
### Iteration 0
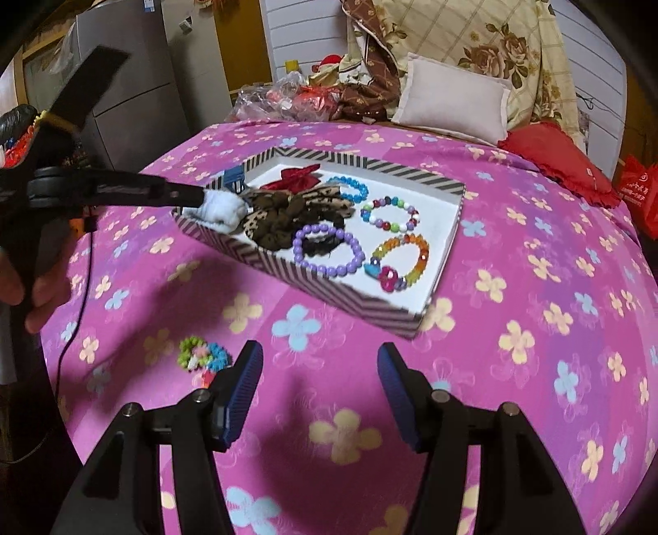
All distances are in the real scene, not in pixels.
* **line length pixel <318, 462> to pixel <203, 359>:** 117 millimetres.
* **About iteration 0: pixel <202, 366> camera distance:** 183 millimetres.

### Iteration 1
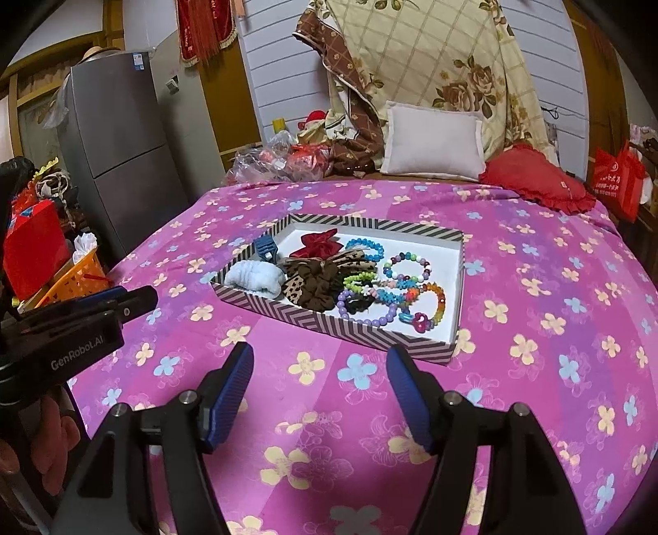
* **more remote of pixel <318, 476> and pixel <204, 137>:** Pixel <204, 137>.
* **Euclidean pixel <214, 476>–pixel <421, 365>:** 230 millimetres.
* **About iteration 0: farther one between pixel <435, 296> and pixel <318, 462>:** Pixel <435, 296>.
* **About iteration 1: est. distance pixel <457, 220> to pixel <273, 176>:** 738 millimetres.
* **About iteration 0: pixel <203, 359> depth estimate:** 179 millimetres.
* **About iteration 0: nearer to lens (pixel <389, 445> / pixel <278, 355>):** Pixel <389, 445>.
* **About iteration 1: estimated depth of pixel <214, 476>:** 165 millimetres.
